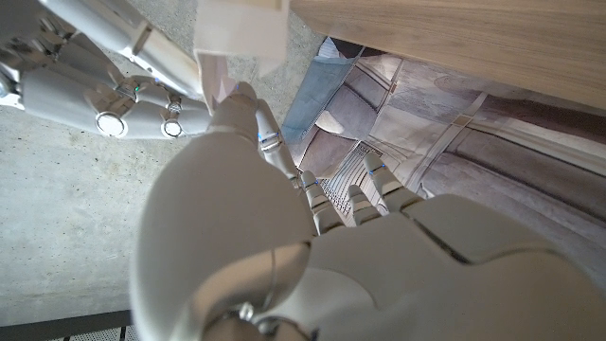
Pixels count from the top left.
Input: Pixel (446,67) farther than pixel (530,80) by? Use metres. No need to be exact.
Output: approx. 0.12 metres
Input: Pixel (73,145) farther than pixel (493,108) by? Use metres. No need to be exact.
Output: approx. 0.30 metres
Input: Pixel (125,327) farther than pixel (538,49) by? Use metres. No need to be exact.
Output: approx. 0.83 metres
Input: Is the gap between the camera and pixel (119,325) smaller than 2.3 metres? Return a boolean.
Output: true
Input: Distance between pixel (538,49) and pixel (446,67) please
Use metres. No need to be exact.
Output: approx. 0.18 metres
